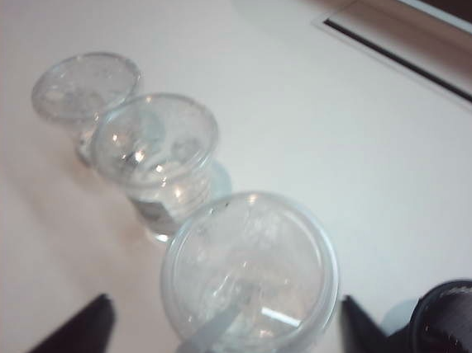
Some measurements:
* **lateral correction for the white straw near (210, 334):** left: 1.7 cm
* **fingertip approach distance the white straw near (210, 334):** 4.8 cm
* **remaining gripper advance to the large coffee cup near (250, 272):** 7.4 cm
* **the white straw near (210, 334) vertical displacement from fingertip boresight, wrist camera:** down: 8.2 cm
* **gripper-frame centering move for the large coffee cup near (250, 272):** right: 0.1 cm and down: 6.8 cm
